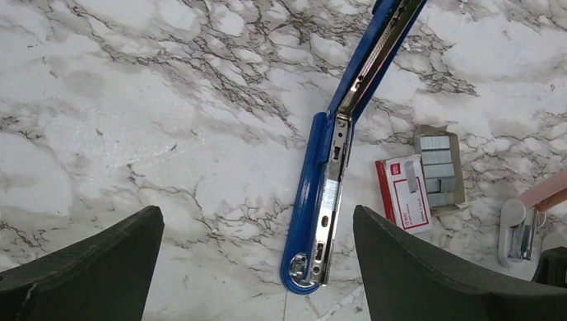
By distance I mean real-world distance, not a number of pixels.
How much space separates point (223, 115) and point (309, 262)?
0.136 meters

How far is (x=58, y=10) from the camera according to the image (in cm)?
26.7

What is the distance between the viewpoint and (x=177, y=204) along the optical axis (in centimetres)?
27.4

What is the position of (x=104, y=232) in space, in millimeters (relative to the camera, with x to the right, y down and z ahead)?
(-56, 22, 108)

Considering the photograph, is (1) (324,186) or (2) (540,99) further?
(2) (540,99)

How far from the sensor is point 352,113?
0.955 ft

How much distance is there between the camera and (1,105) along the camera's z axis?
0.814 feet

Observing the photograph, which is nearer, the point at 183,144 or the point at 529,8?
the point at 183,144

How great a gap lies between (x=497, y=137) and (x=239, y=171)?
10.63 inches

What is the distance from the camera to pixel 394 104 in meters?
0.340

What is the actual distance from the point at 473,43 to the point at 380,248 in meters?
0.345

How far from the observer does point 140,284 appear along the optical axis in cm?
12.0

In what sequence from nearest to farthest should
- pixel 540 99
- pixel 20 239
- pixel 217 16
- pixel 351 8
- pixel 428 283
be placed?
pixel 428 283 → pixel 20 239 → pixel 217 16 → pixel 351 8 → pixel 540 99

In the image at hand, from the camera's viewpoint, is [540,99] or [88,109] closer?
[88,109]

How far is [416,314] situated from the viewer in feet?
0.282

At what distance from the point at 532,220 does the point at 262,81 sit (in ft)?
0.946

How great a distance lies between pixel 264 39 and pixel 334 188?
142 millimetres

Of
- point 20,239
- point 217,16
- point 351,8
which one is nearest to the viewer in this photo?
point 20,239

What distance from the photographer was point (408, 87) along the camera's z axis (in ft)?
1.138

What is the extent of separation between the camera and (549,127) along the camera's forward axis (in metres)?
0.392

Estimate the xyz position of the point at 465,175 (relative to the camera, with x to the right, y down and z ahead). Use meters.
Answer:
(0.179, 0.015, 0.354)

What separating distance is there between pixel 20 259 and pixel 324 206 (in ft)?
0.725

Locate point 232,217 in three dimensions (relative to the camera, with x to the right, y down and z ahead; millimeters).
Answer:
(-41, 46, 284)
